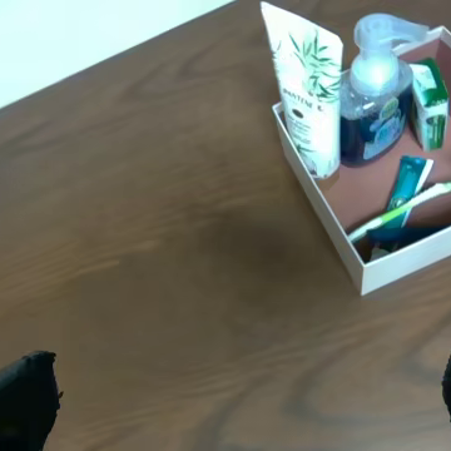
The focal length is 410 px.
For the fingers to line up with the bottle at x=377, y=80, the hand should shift 12 cm right.
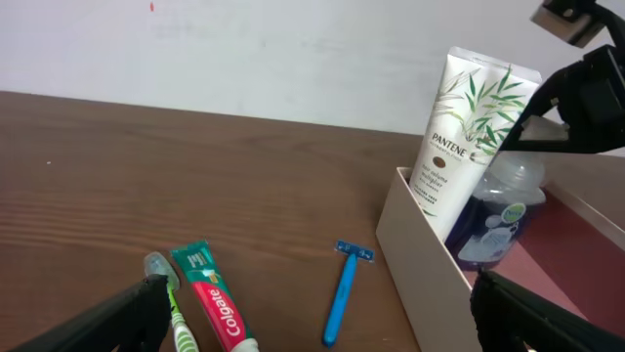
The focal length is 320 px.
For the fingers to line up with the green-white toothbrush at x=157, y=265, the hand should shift 13 cm left.
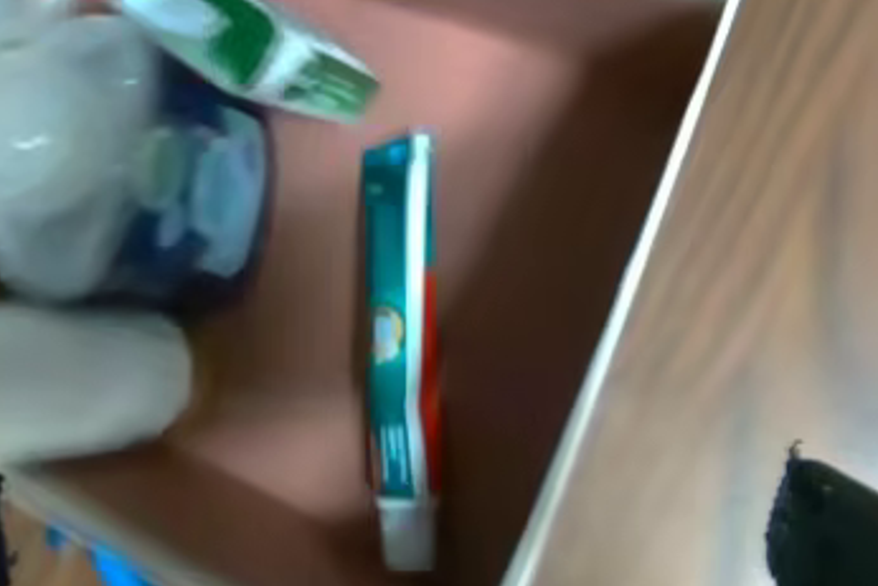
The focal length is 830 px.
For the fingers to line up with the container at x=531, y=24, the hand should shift 5 cm right.
